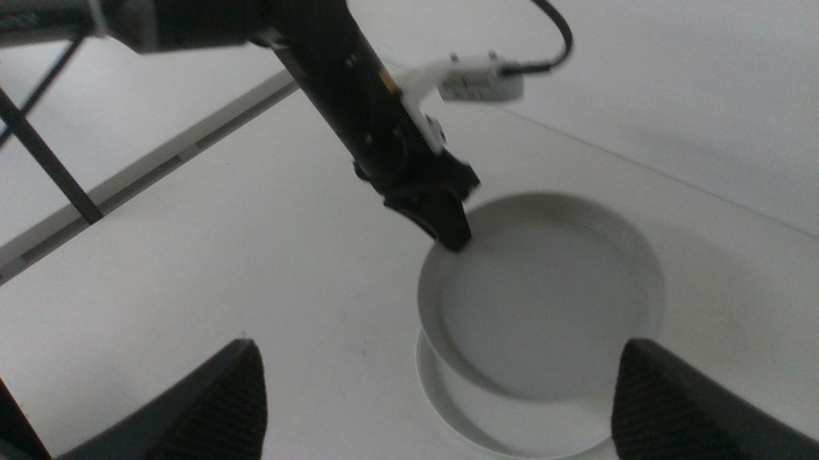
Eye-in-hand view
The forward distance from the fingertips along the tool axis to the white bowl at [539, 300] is 12 in.
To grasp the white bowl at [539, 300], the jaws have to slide right.
